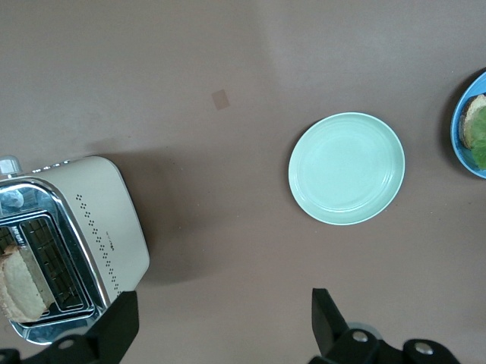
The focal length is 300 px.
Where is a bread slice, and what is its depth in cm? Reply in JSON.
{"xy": [26, 296], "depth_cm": 38.0}
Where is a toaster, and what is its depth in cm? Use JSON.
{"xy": [68, 212], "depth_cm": 37.7}
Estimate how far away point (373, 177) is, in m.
0.523
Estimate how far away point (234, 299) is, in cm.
61.1
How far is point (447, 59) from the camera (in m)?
0.474
